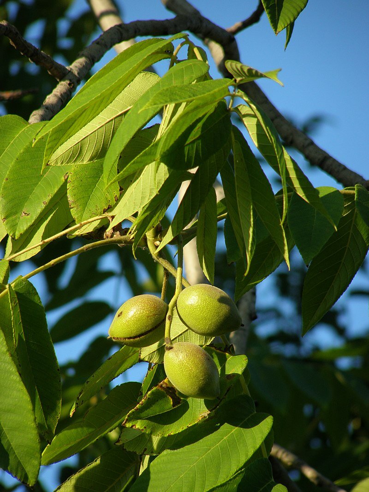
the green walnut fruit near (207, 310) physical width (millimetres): 37
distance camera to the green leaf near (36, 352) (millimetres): 607
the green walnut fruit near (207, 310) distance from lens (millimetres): 582
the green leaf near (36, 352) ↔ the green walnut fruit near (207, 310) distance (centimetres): 14
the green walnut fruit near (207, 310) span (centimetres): 5
